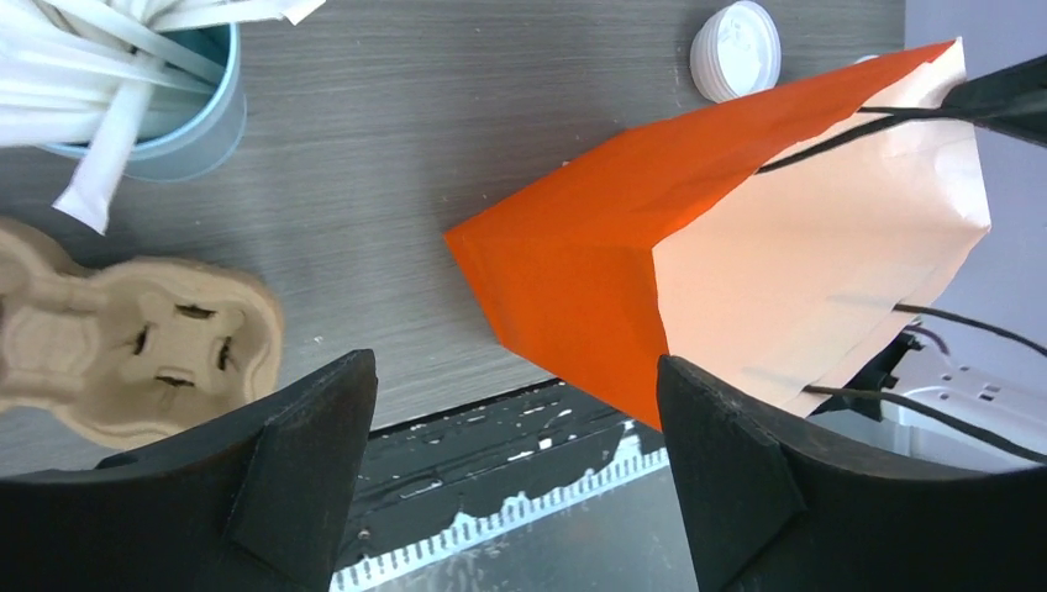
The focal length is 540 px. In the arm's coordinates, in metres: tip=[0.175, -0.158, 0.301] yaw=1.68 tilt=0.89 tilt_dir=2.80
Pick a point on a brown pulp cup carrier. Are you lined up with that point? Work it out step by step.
Brown pulp cup carrier: at (143, 339)
Going straight down, the gripper lands at: (342, 289)
Gap right in the picture ≈ -0.122 m
Gap up in the picture ≈ -0.023 m
Picture right, in the arm's axes = (cos(yaw), sin(yaw)) = (cos(1.68), sin(1.68)) = (-0.109, 0.994)
Picture up, in the arm's axes = (-sin(yaw), cos(yaw)) = (-0.994, -0.109)
Move = gap right * picture right + gap up * picture up = -0.122 * (-0.109, 0.994) + (-0.023) * (-0.994, -0.109) = (0.036, -0.119) m
New position = tip + move = (0.175, -0.158) + (0.036, -0.119) = (0.211, -0.277) m
Length of the move = sqrt(0.036^2 + (-0.119)^2) = 0.124 m
Lined up (within 0.02 m)? 0.124 >= 0.02, so no
